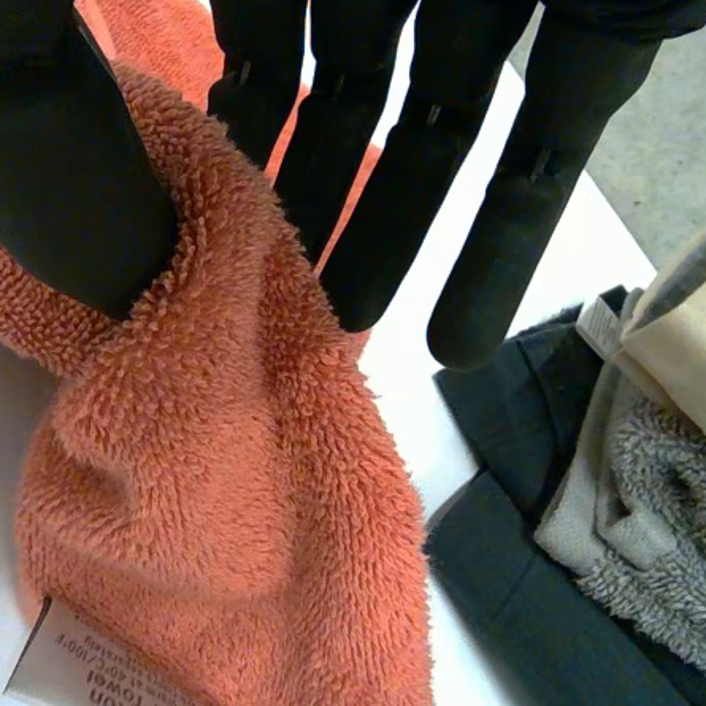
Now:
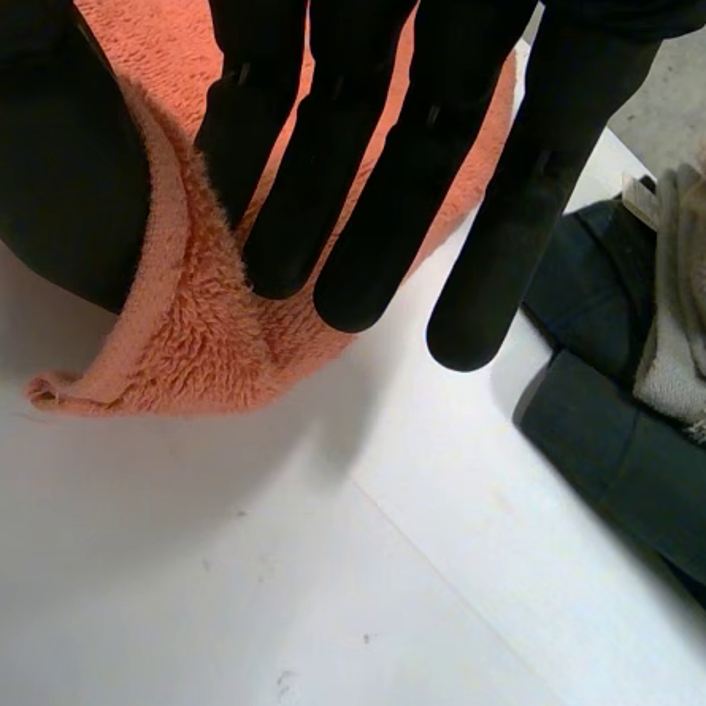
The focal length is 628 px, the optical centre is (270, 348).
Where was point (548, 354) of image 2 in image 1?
[472, 472]
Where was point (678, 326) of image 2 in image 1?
[590, 476]
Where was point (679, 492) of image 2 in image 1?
[554, 643]
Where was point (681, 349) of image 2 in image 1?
[585, 503]
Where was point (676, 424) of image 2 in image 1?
[568, 573]
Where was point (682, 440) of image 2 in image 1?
[571, 589]
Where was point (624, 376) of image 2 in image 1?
[532, 515]
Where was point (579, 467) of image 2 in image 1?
[467, 601]
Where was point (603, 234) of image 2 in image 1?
[540, 368]
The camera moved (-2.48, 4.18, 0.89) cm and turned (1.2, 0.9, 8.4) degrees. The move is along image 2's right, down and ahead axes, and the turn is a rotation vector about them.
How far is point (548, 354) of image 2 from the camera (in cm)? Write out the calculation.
Match in image 1: (472, 472)
Lens distortion: small
With the camera's turn undone = (472, 472) rotated by (-1.2, -0.9, -8.4) degrees = (479, 455)
Disparity in y = 455 − 354 = 101 px
Pixels from centre = 455 − 348 = 107 px
Depth = (focal length × move down − pixels from centre × move ahead) ÷ disparity = (628 × 4.18 − 107 × 0.89) ÷ 101 = (2625.04 − 95.23) ÷ 101 = 2529.81 ÷ 101 = 25.0 cm
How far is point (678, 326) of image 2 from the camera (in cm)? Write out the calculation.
Match in image 1: (590, 476)
Lens distortion: small
With the camera's turn undone = (590, 476) rotated by (-1.2, -0.9, -8.4) degrees = (595, 441)
Disparity in y = 441 − 326 = 115 px
Pixels from centre = 441 − 348 = 93 px
Depth = (focal length × move down − pixels from centre × move ahead) ÷ disparity = (628 × 4.18 − 93 × 0.89) ÷ 115 = (2625.04 − 82.77) ÷ 115 = 2542.27 ÷ 115 = 22.1 cm
